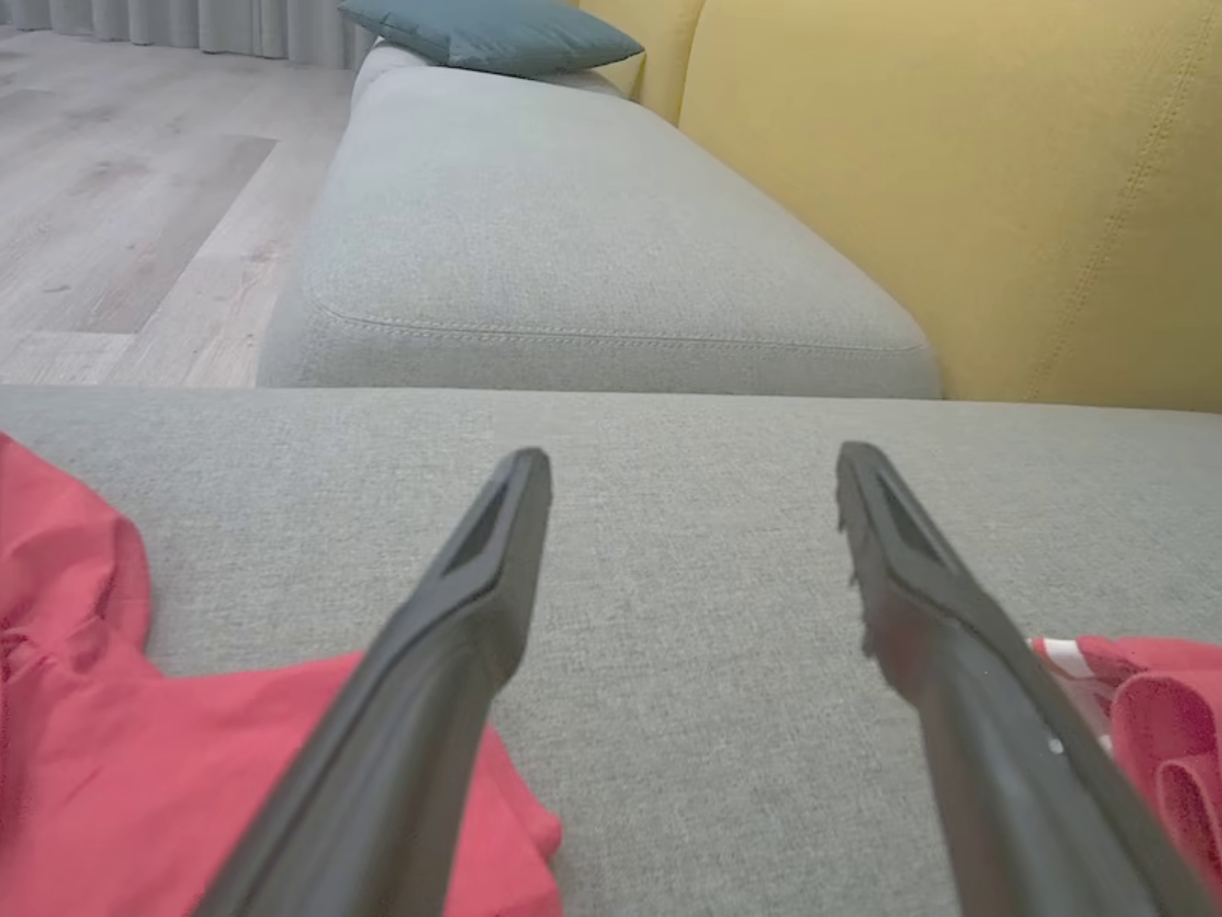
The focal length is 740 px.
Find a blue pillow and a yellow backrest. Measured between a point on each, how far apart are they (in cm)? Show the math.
Blue pillow: at (496, 29), depth ≈ 144.9 cm
Yellow backrest: at (1074, 135), depth ≈ 60.2 cm
Difference across the image ≈ 87.0 cm
Depth difference = 144.9 − 60.2 = 84.7 cm
Total distance = √(difference across the image² + depth difference²) = √(87.0² + 84.7²) = 121.4 cm
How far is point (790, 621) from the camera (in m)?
0.253
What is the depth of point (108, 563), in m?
0.201
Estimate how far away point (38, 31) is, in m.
2.720
